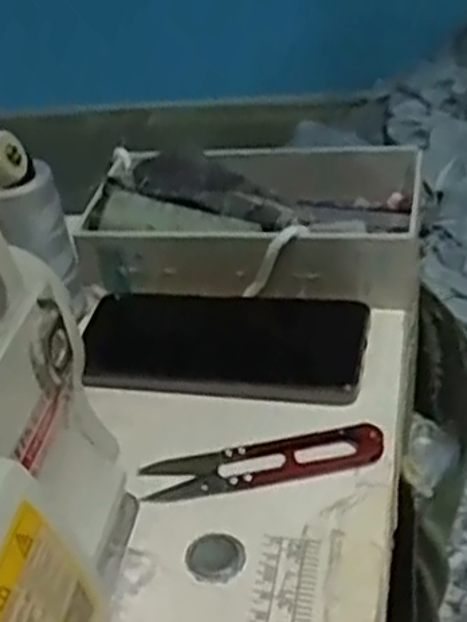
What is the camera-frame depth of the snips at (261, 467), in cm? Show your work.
Opposite edges: (140, 497), (383, 452)
True size across the view ~ 12.1 cm
Size in the image = sqrt((383 - 140)**2 + (497 - 452)**2) = 247 px
Focal length ~ 870 px
Distance = focal length * true size / size in the image = 870 * 12.1 / 247 = 42.6 cm
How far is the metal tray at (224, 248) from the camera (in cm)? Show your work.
Opposite edges: (73, 230), (419, 228)
True size across the view ~ 22.6 cm
Size in the image = sqrt((419 - 73)**2 + (230 - 228)**2) = 346 px
Distance = focal length * true size / size in the image = 870 * 22.6 / 346 = 56.8 cm
